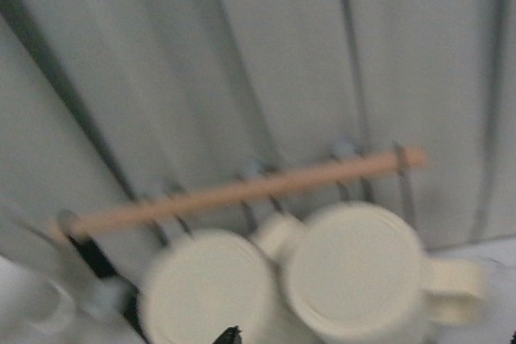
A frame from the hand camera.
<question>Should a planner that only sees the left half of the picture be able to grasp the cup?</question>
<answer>no</answer>
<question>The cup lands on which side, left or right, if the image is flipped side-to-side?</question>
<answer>left</answer>
